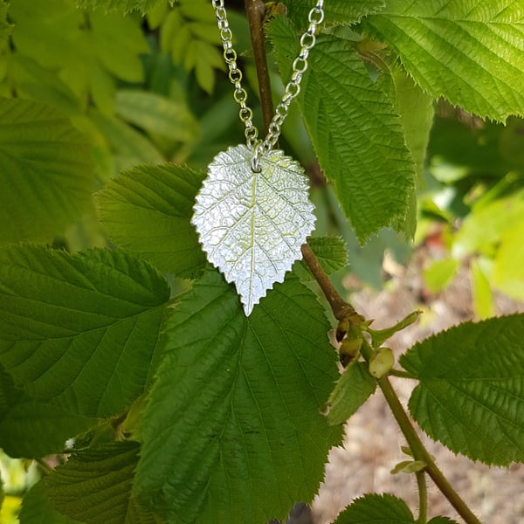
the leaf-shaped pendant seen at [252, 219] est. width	2.6 centimetres.
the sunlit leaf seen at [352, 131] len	5.2 centimetres.
